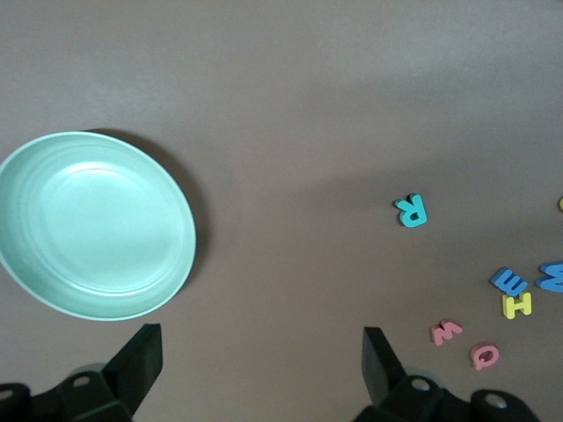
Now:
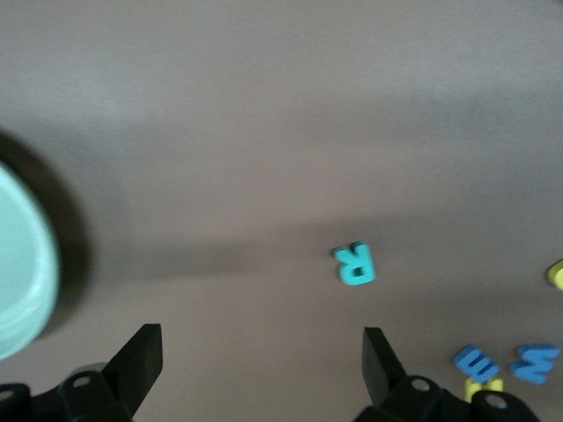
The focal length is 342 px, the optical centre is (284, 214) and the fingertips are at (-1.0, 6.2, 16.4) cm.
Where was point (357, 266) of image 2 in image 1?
[414, 212]
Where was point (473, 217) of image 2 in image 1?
[496, 165]
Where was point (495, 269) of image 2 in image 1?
[518, 205]
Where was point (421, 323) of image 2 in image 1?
[465, 253]
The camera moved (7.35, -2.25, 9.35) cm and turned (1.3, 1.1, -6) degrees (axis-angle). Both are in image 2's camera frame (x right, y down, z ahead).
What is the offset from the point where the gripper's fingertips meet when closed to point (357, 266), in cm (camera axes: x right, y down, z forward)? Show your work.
Same point in image 1: (414, 212)
Lens distortion: small
Without the rotation = (414, 212) rotated by (-1.3, -1.1, 6) degrees = (406, 233)
Disparity in x = 406 - 357 = 49 px
Pixels from centre = 406 - 284 = 122 px
Depth = (focal length * move right - pixels from centre * move ahead) / disparity = (342 * 7.35 - 122 * 9.35) / 49 = (2513.7 - 1140.7) / 49 = 1373 / 49 = 28.0 cm
Right of the camera = (x - centre x) * depth / focal length = (357 - 284) * 28.0 / 342 = 6.0 cm
Down from the camera = (y - centre y) * depth / focal length = (266 - 214) * 28.0 / 342 = 4.3 cm
Offset = (right, down, depth) - fingertips = (6.0, 4.3, 28.0) - (-1.0, 6.2, 16.4) = (7.0, -1.9, 11.6) cm
Is that point where the fingertips would close? no
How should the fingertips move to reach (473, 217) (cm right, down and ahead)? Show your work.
Same point in image 1: (496, 165)
Lens distortion: small
Without the rotation = (496, 165) rotated by (-1.3, -1.1, 6) degrees = (490, 195)
Disparity in y = 195 - 217 = -22 px
Pixels from centre = 195 - 214 = -19 px
Depth = (focal length * move down - pixels from centre * move ahead) / disparity = (342 * (-2.25) - (-19) * 9.35) / (-22) = (-769.5 - (-177.65)) / (-22) = -591.85 / (-22) = 26.9 cm
Right of the camera = (x - centre x) * depth / focal length = (473 - 284) * 26.9 / 342 = 14.9 cm
Down from the camera = (y - centre y) * depth / focal length = (217 - 214) * 26.9 / 342 = 0.2 cm
Offset = (right, down, depth) - fingertips = (14.9, 0.2, 26.9) - (-1.0, 6.2, 16.4) = (15.9, -6.0, 10.5) cm
Is that point where the fingertips would close? no
